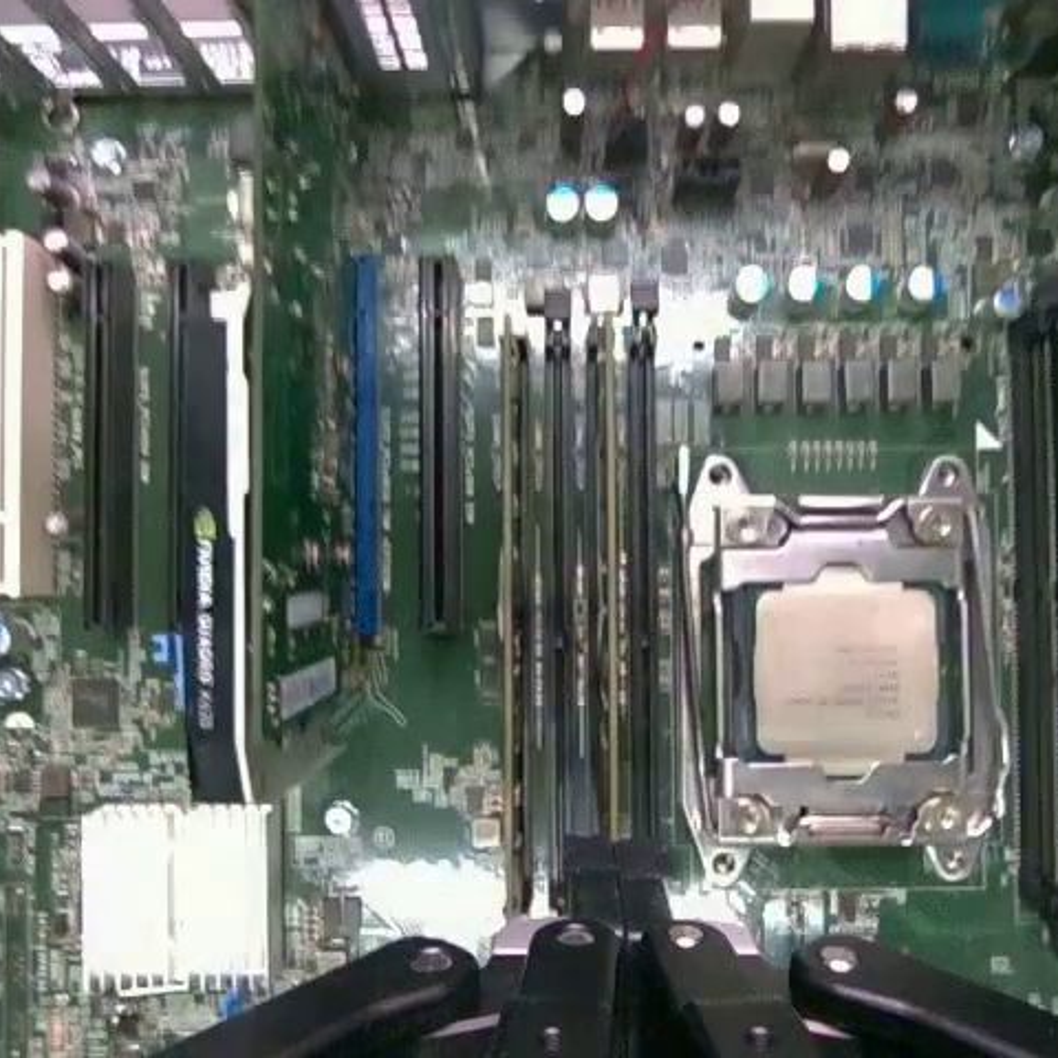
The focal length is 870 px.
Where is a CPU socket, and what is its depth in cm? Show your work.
Position in the image: (838, 688)
Edge pixels: (843, 497), (843, 843)
Size in the image = 843 - 497 = 346 px
Real size ≈ 8.3 cm
Distance from the camera = focal length · real size / size in the image = 870 · 8.3 / 346 = 20.9 cm
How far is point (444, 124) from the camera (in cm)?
21.7
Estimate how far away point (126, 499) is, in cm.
21.4
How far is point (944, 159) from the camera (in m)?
0.215
